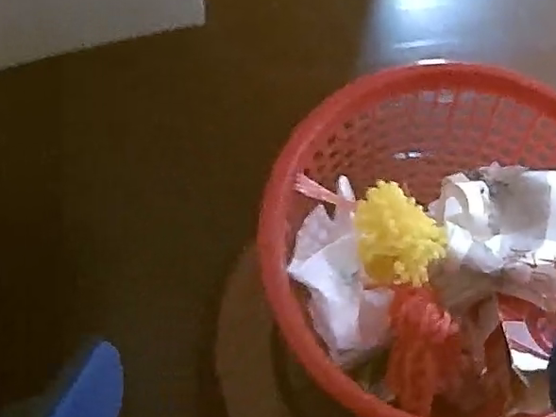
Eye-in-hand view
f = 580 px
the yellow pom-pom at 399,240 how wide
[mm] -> 50 millimeters
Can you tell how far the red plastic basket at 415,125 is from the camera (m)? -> 0.342 meters
